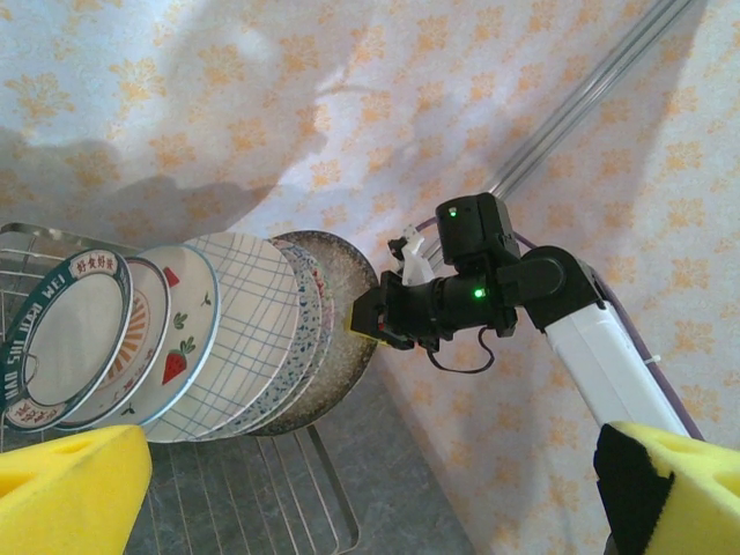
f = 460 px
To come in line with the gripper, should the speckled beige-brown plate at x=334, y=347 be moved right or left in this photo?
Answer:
right
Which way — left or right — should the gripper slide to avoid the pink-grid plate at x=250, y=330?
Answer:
right
